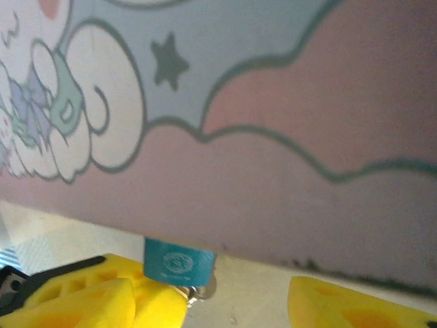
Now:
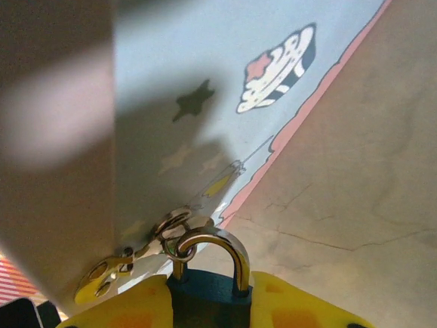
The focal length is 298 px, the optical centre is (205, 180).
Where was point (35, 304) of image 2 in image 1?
out of view
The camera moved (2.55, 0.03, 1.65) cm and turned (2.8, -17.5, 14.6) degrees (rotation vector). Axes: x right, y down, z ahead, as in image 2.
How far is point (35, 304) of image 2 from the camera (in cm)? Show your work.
Same point in image 1: out of view, so can't triangulate
Depth ≈ 16.6 cm
